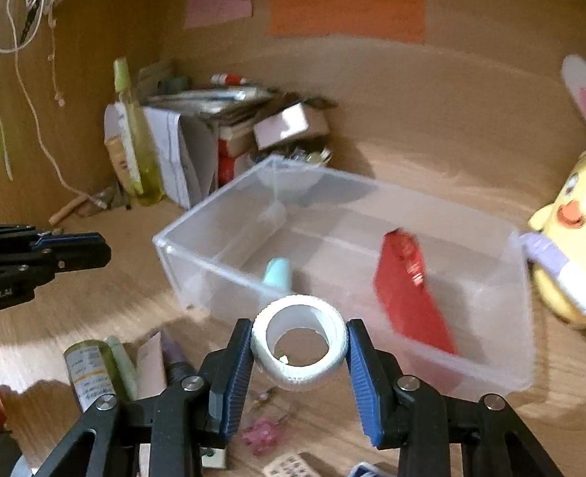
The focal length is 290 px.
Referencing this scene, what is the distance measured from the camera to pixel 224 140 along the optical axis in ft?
1.167

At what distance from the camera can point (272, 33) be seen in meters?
0.342

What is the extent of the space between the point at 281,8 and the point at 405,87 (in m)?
0.202

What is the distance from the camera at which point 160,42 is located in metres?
0.432

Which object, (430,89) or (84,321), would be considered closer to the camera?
(84,321)

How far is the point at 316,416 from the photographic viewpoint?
0.554 feet

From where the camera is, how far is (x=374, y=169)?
0.385m

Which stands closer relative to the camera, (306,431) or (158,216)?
(306,431)

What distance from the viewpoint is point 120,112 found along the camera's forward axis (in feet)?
1.028

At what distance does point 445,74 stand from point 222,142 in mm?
288

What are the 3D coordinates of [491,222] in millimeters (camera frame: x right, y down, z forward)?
(176, -17, 219)

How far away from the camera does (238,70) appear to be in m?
0.401

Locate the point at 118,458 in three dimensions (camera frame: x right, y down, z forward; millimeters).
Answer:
(-43, 52, 46)

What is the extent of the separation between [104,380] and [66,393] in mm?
83

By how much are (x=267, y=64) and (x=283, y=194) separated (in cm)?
21.5

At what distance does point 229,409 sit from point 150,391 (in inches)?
4.92

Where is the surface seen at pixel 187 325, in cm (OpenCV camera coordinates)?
(-9.1, 7.4, 23.3)

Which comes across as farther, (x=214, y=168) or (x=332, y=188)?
(x=214, y=168)

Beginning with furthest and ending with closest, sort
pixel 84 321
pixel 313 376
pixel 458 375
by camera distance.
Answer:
pixel 84 321 > pixel 458 375 > pixel 313 376

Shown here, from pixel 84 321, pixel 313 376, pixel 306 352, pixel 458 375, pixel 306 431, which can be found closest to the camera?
pixel 313 376

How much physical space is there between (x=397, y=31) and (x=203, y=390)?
37.7 centimetres

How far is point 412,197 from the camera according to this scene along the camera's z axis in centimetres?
24.8

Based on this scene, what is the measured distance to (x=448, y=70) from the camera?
0.263 meters
